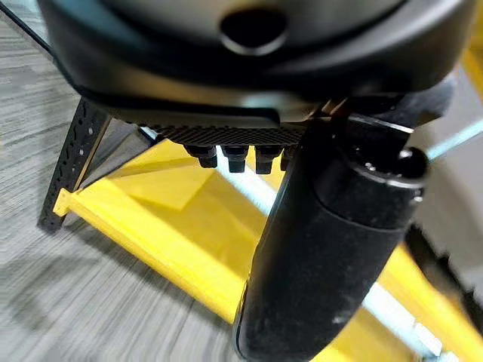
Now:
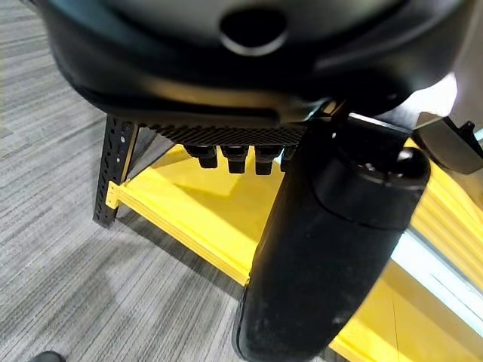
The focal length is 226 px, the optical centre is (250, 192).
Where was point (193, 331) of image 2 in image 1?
[139, 341]
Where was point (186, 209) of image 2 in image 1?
[138, 219]
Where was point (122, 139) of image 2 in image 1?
[81, 152]
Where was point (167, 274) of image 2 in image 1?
[113, 284]
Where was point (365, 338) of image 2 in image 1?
hidden
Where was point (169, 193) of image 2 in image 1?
[123, 203]
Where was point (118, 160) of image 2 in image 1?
[73, 169]
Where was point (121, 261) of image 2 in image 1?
[64, 270]
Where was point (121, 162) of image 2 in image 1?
[76, 171]
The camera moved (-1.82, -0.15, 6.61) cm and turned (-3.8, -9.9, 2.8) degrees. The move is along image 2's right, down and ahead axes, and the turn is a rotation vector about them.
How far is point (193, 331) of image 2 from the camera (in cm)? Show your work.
Match in image 1: (139, 341)
Lens distortion: small
Corrected for the turn = (139, 341) rotated by (3.8, 9.9, -2.8) degrees = (193, 316)
Disparity in y = 316 - 331 = -15 px
Pixels from centre = 316 - 192 = 124 px
Depth = (focal length * move down - pixels from centre * move ahead) / disparity = (226 * (-0.15) - 124 * 6.61) / (-15) = (-33.9 - 819.64) / (-15) = -853.54 / (-15) = 56.9 cm
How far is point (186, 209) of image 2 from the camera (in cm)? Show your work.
Match in image 1: (138, 219)
Lens distortion: small
Corrected for the turn = (138, 219) rotated by (3.8, 9.9, -2.8) degrees = (185, 207)
Disparity in y = 207 - 209 = -2 px, too small to triangulate
Depth by eye ~ 50.3 cm
